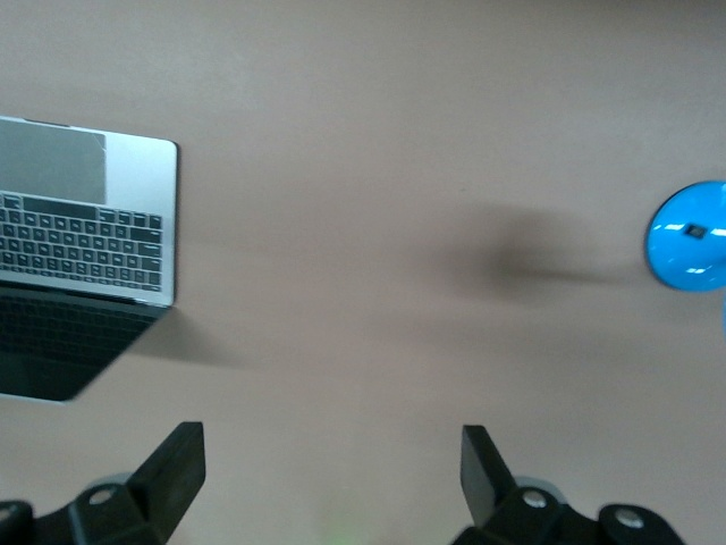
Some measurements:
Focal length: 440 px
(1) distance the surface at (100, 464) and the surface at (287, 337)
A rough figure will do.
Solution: Around 0.36 meters
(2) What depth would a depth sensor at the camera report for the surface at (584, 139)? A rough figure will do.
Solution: Around 0.52 meters
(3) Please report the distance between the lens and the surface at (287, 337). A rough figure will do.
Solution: Around 0.59 meters
